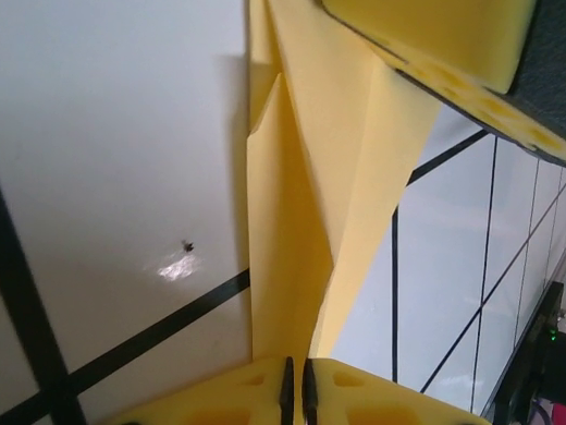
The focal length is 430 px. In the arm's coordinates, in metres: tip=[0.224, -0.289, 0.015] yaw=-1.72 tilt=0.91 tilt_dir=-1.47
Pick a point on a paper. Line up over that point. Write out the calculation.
Paper: at (342, 128)
Spot straight below the gripper: (292, 374)
Offset right in the image ≈ 0.018 m
Offset up in the image ≈ 0.052 m
Image right, in the arm's axes = (cos(yaw), sin(yaw)) = (cos(-1.72), sin(-1.72)) = (-0.149, -0.989)
Image up, in the arm's axes = (-sin(yaw), cos(yaw)) = (0.989, -0.149)
Move = offset right × image right + offset up × image up = 0.018 × (-0.149, -0.989) + 0.052 × (0.989, -0.149) = (0.049, -0.026) m
Goal = tip + move = (0.224, -0.289) + (0.049, -0.026) = (0.273, -0.315) m
Length of the move = √(0.049² + (-0.026)²) = 0.055 m
Lined up already (within 0.02 m)? 0.055 ≥ 0.02, so no
